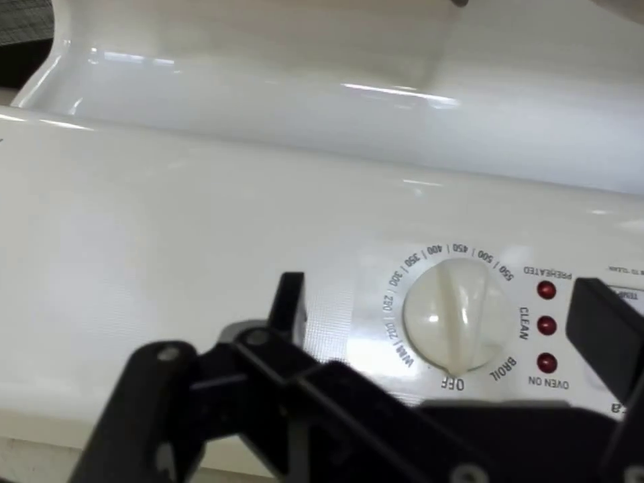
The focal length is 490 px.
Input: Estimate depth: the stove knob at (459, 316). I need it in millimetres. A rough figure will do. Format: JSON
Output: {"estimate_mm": 228}
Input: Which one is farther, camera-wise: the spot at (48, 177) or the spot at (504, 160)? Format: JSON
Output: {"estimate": "spot at (504, 160)"}
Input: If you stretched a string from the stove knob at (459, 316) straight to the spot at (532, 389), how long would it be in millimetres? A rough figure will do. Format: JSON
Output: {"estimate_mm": 49}
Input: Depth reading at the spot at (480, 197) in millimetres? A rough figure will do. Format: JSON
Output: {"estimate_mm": 263}
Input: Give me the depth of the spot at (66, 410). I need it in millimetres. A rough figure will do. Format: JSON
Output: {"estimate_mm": 228}
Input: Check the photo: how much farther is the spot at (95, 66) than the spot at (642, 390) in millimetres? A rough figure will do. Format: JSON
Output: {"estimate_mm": 302}
